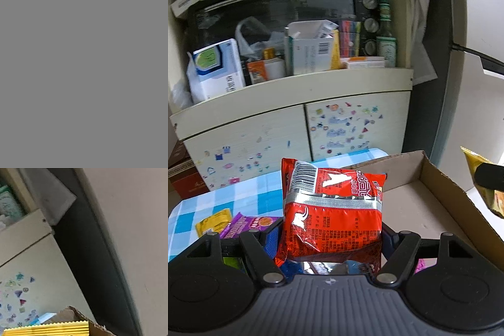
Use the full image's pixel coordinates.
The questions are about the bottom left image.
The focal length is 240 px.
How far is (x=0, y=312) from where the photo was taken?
0.44 meters

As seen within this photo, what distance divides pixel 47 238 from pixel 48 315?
162mm

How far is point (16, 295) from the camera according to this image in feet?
1.50

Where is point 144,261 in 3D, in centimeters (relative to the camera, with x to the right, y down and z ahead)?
(13.1, 1.7, 49.5)

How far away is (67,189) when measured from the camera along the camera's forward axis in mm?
486

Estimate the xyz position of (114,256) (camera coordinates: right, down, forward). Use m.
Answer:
(0.060, 0.009, 0.470)

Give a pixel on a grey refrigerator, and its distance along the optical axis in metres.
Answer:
[156, 218], 0.489 metres

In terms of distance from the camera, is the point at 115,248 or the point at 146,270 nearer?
the point at 115,248

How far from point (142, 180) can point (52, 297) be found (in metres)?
0.31

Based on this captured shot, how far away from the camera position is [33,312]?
1.582ft

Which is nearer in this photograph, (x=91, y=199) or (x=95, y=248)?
(x=91, y=199)

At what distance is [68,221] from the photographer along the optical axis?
0.55 meters

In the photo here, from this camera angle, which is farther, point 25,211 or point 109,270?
point 109,270

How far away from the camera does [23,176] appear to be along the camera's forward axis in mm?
451

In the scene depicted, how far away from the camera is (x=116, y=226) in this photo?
43.8 centimetres

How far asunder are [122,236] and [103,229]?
3.8 centimetres

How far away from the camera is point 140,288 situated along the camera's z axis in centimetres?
50.8

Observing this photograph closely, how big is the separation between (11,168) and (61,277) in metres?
0.25
